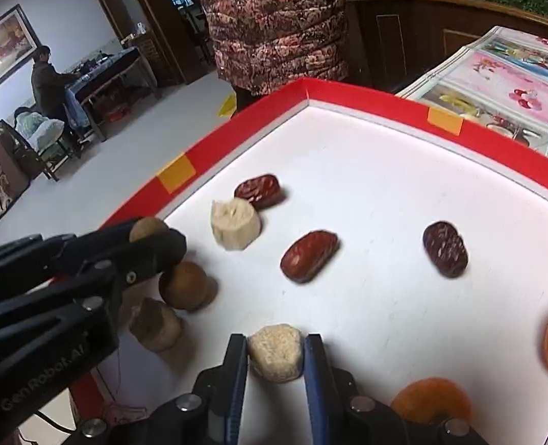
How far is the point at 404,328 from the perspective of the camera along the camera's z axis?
0.398ft

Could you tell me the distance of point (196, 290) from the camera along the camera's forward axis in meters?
0.147

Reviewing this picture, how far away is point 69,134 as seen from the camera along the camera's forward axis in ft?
9.149

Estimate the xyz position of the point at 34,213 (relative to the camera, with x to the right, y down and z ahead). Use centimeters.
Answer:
(-234.9, -18.2, 244.2)

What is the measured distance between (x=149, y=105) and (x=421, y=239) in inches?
146.70

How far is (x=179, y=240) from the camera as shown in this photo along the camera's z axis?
0.147 metres

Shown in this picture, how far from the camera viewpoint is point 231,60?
2.585 feet

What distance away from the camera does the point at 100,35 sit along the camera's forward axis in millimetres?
3542

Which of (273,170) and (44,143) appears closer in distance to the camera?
(273,170)

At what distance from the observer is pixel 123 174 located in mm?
2176

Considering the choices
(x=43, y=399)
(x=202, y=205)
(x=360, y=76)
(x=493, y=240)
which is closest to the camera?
(x=43, y=399)

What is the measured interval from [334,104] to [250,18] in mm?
597

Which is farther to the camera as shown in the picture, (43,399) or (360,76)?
(360,76)

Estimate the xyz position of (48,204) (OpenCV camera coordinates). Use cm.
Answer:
(-212.4, -25.2, 242.5)

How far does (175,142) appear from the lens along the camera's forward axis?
2.243m

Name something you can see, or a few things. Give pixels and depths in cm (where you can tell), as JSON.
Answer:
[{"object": "loose brown ball", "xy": [185, 285], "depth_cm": 14.4}, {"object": "pale beige chunk", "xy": [277, 352], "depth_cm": 11.1}, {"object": "tabletop", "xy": [531, 83]}]

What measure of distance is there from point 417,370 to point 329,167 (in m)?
0.137

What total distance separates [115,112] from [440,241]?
13.290 feet
